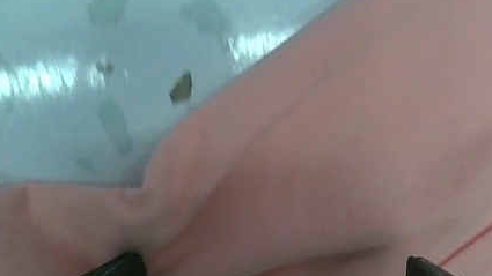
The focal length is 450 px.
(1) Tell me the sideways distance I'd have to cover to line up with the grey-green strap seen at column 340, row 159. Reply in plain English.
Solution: There isn't a grey-green strap in this view.
